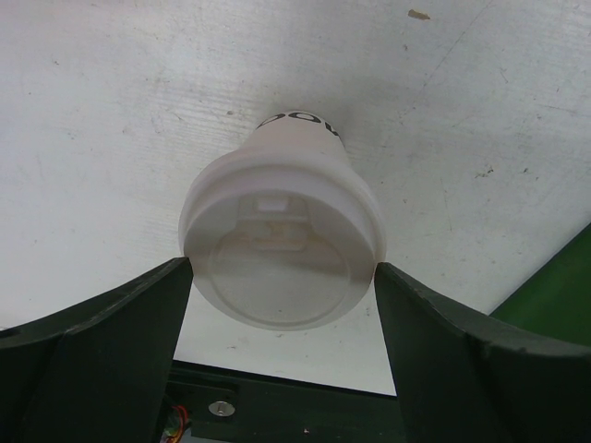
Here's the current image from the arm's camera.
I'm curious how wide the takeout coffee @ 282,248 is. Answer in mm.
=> About 83 mm, judging by the image.
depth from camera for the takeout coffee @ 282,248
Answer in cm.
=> 14.5 cm from the camera.
